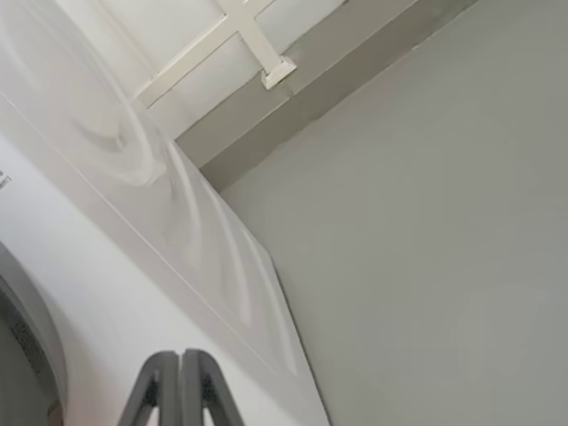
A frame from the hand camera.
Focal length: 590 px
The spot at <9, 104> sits 39.8 centimetres from the camera.
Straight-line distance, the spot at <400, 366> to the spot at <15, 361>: 45.3 centimetres.
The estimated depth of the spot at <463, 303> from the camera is 73.1 centimetres.
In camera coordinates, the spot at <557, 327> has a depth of 63.8 centimetres.
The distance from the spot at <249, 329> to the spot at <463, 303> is 27.3 centimetres.
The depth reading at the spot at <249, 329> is 59.8 centimetres.
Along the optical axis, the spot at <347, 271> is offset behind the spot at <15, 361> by 45.8 centimetres.
